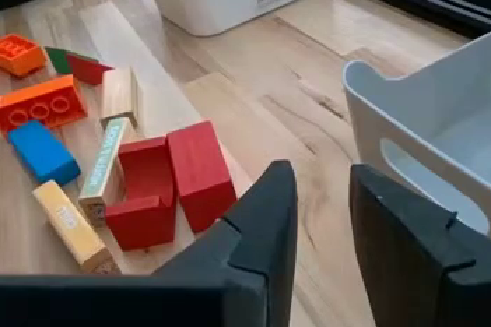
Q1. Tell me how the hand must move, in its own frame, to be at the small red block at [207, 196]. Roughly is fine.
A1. Left 5 cm; down 8 cm; forward 12 cm.

